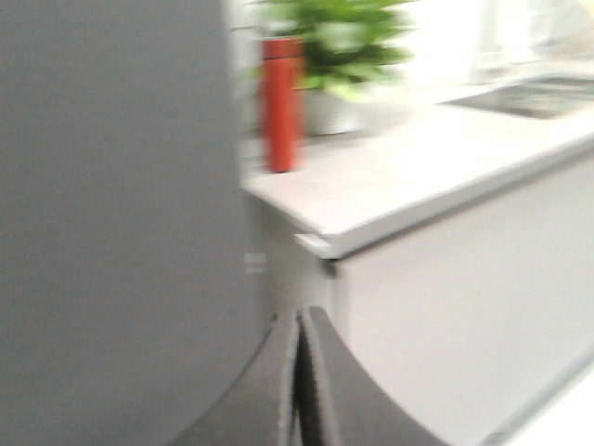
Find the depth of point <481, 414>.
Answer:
122.1 centimeters.
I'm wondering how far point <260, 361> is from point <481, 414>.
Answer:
134.1 centimeters.
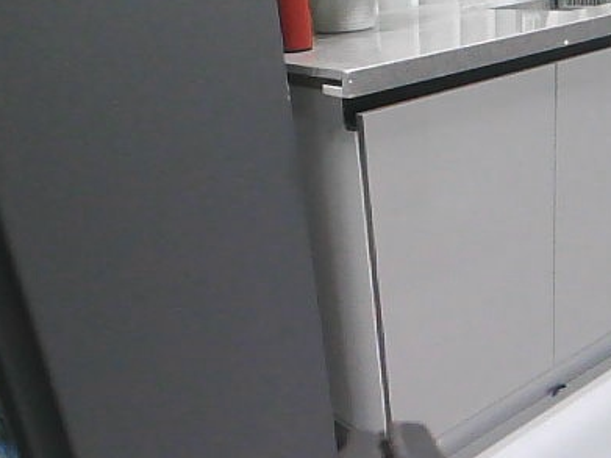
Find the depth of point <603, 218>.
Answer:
160.6 centimeters.
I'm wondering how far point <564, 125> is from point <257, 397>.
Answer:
82.7 centimeters.
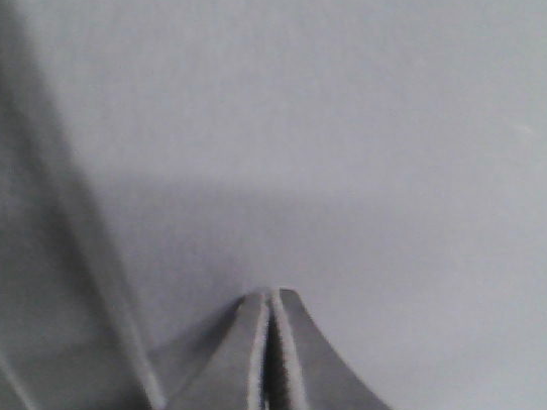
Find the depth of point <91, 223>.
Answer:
9.6 centimeters.
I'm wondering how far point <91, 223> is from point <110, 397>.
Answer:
4.1 centimeters.
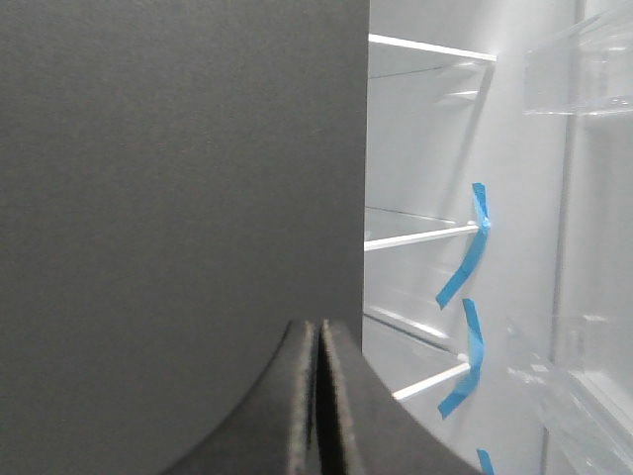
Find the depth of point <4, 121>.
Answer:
25.1 centimeters.
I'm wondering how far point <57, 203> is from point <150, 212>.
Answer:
5.1 centimeters.
